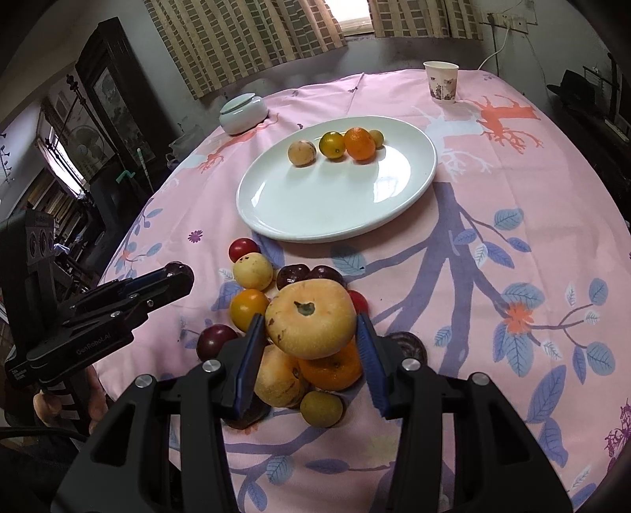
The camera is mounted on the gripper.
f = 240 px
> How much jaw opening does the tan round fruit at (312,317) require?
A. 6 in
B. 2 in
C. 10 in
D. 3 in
B. 2 in
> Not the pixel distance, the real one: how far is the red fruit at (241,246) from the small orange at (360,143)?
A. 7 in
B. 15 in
A. 7 in
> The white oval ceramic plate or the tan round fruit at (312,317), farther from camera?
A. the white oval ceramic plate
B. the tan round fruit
A. the white oval ceramic plate
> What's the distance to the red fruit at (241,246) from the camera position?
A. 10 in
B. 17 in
A. 10 in
